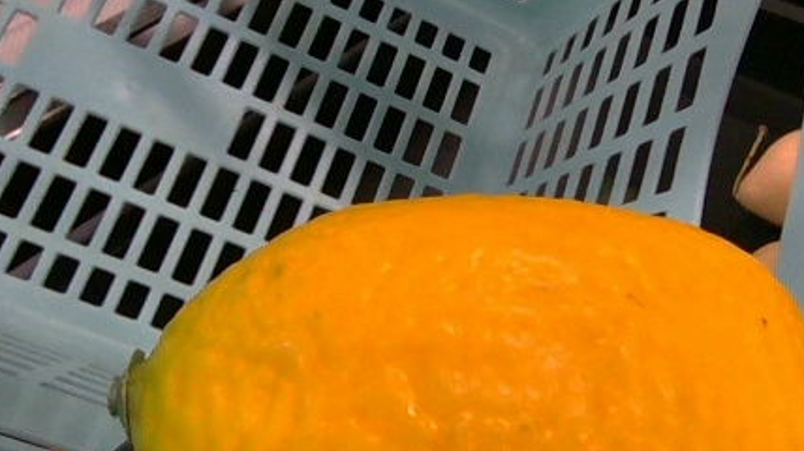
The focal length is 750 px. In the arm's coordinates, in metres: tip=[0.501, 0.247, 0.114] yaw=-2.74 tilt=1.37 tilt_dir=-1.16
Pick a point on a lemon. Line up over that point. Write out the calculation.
Lemon: pixel (489, 438)
Going straight down, the gripper lands at: (496, 410)
Gap right in the image ~ -0.003 m
Gap up in the image ~ -0.024 m
Image right, in the arm's axes = (cos(yaw), sin(yaw)) = (cos(-2.74), sin(-2.74)) = (-0.920, -0.391)
Image up, in the arm's axes = (-sin(yaw), cos(yaw)) = (0.391, -0.920)
Move = gap right * image right + gap up * image up = -0.003 * (-0.920, -0.391) + (-0.024) * (0.391, -0.920) = (-0.007, 0.023) m
Target = tip + move = (0.501, 0.247) + (-0.007, 0.023) = (0.494, 0.270) m
Length of the move = sqrt((-0.007)**2 + 0.023**2) = 0.024 m
Lined up before moving (within 0.02 m)? 0.024 >= 0.02, so no
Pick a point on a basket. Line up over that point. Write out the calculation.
Basket: pixel (160, 21)
Going straight down, the gripper lands at: (496, 410)
Gap right in the image ~ -0.124 m
Gap up in the image ~ 0.230 m
Image right, in the arm's axes = (cos(yaw), sin(yaw)) = (cos(-2.74), sin(-2.74)) = (-0.920, -0.391)
Image up, in the arm's axes = (-sin(yaw), cos(yaw)) = (0.391, -0.920)
Move = gap right * image right + gap up * image up = -0.124 * (-0.920, -0.391) + 0.230 * (0.391, -0.920) = (0.204, -0.163) m
Target = tip + move = (0.501, 0.247) + (0.204, -0.163) = (0.705, 0.084) m
Length of the move = sqrt(0.204**2 + (-0.163)**2) = 0.261 m
Lined up before moving (within 0.02 m)? 0.261 >= 0.02, so no
